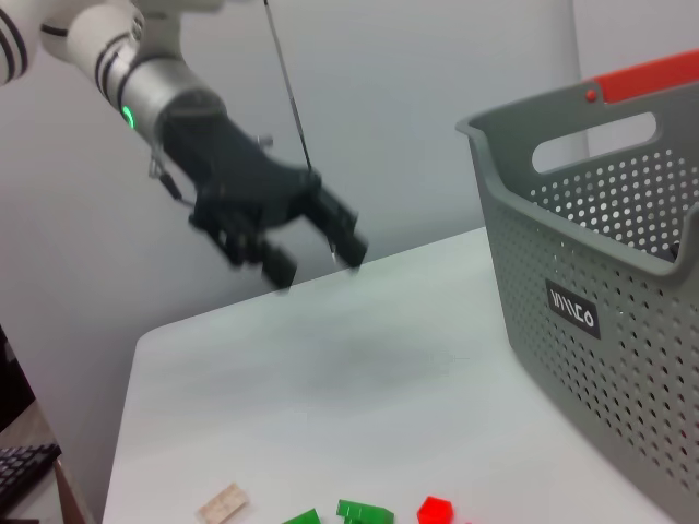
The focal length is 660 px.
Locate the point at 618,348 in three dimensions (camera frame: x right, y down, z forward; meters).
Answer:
(0.134, 0.043, 0.342)

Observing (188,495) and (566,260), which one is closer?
(566,260)

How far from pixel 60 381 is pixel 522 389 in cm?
57.7

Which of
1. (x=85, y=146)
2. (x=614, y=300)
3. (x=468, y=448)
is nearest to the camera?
(x=614, y=300)

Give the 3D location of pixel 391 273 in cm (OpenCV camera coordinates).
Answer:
(4.0, 1.1, 75.4)

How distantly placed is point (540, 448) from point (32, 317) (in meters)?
0.605

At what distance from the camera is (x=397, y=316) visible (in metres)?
0.651

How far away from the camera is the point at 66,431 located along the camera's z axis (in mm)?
830

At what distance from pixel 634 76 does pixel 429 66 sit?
12.38 inches

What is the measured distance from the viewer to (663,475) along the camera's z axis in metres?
0.341

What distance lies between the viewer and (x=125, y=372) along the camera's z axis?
0.820 metres

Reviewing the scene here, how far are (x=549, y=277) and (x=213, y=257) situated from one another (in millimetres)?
498

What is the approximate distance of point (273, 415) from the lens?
542mm

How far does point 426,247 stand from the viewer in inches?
31.68

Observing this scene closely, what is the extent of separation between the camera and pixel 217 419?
558 mm

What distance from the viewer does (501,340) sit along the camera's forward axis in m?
0.563

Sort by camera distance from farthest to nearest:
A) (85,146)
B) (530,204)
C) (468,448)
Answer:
(85,146)
(468,448)
(530,204)

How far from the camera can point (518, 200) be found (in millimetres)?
402

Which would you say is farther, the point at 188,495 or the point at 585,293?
the point at 188,495

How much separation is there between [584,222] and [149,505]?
0.405 m

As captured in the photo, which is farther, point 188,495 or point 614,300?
point 188,495

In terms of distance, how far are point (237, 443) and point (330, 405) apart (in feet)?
0.255

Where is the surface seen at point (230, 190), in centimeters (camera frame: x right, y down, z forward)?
(-8.3, -4.9, 44.1)
